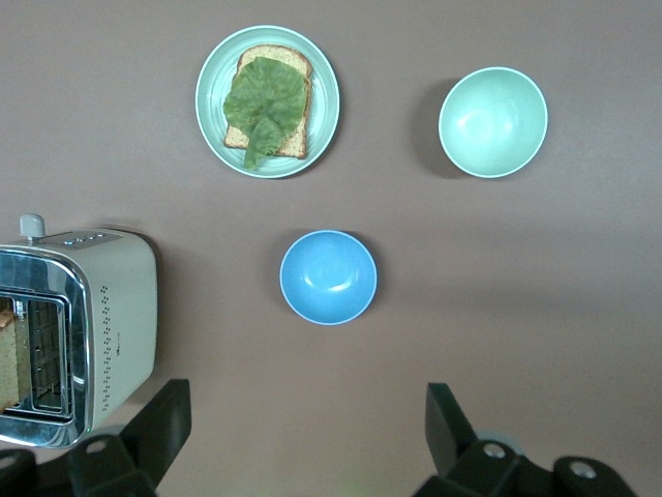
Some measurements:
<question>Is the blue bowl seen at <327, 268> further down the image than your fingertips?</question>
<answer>No.</answer>
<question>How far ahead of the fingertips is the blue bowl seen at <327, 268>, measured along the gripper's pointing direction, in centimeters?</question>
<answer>43 cm.</answer>
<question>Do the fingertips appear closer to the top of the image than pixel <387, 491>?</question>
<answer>Yes.</answer>
